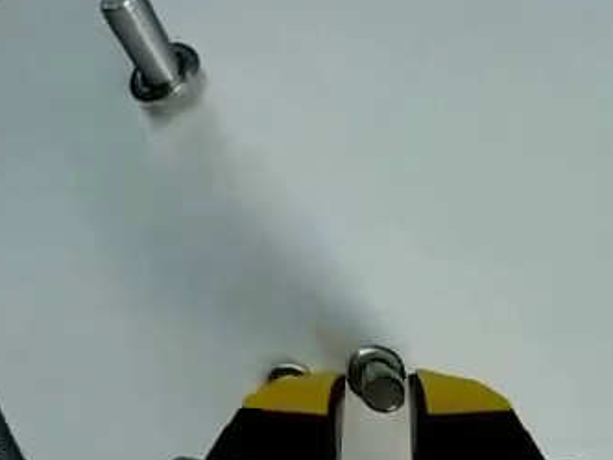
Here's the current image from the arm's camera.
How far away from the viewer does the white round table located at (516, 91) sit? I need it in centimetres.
about 16.2cm
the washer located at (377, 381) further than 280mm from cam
no
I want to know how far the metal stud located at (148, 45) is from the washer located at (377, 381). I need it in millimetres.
about 158mm
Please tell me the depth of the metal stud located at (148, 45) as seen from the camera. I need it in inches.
about 5.7in
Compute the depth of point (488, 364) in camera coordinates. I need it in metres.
about 0.130m
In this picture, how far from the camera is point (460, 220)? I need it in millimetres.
about 148mm
